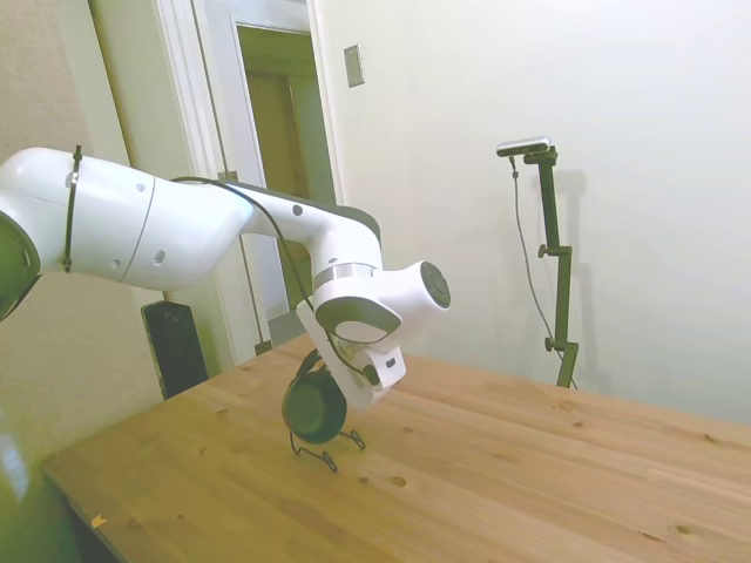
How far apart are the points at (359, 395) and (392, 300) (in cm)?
21.4
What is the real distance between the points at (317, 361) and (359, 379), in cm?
9.3
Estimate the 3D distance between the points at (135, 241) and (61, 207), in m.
0.059
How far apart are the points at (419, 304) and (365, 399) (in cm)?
20.7
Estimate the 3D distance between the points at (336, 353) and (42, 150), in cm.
45.8
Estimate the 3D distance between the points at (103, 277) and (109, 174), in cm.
9.5
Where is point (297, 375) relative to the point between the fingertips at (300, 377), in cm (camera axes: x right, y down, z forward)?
-0.4, -0.5, -1.4
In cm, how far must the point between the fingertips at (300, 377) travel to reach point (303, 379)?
2.2
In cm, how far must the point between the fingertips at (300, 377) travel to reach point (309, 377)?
3.8
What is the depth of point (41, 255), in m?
0.378
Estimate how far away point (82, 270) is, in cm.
41.4
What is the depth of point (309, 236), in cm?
61.3
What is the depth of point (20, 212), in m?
0.365
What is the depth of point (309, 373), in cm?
78.7
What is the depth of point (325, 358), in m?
0.743
